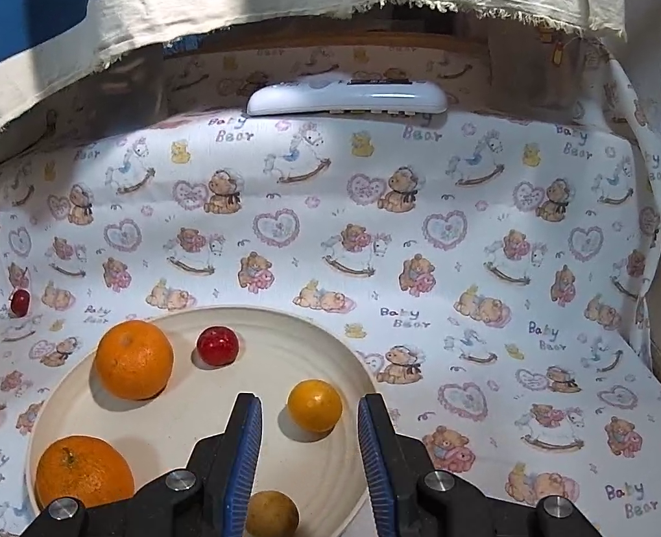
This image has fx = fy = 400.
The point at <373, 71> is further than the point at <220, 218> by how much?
Close to 52 millimetres.
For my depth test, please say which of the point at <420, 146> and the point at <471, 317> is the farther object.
I'd go with the point at <471, 317>.
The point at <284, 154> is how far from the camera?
Estimated at 270 millimetres.
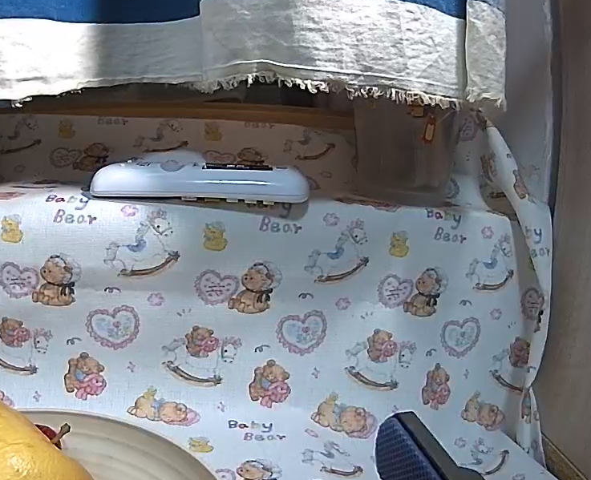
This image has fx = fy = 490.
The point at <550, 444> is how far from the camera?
Estimated at 324 millimetres.
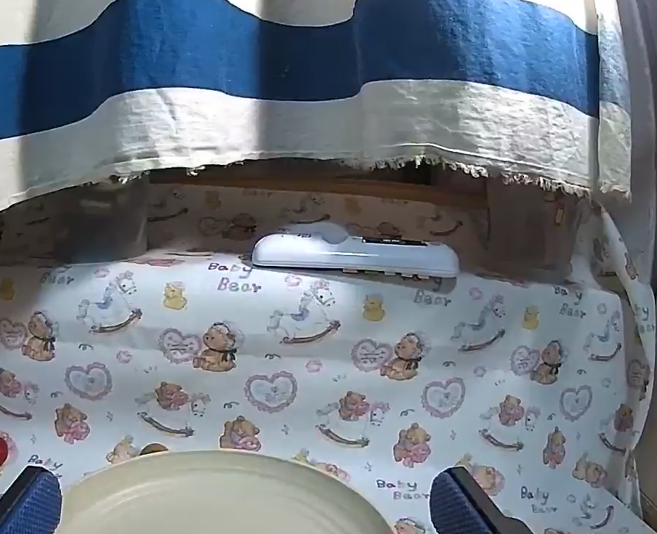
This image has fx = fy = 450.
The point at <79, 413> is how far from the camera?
Estimated at 281 millimetres.
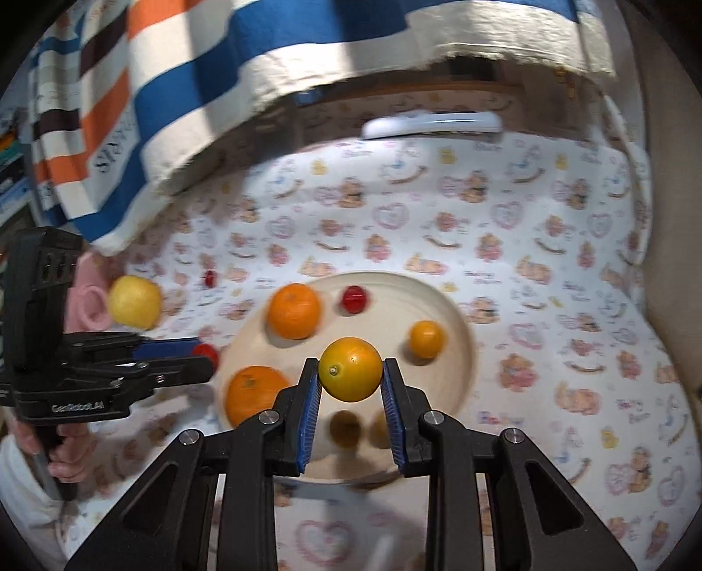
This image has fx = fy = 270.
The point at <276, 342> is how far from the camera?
Estimated at 238 millimetres.
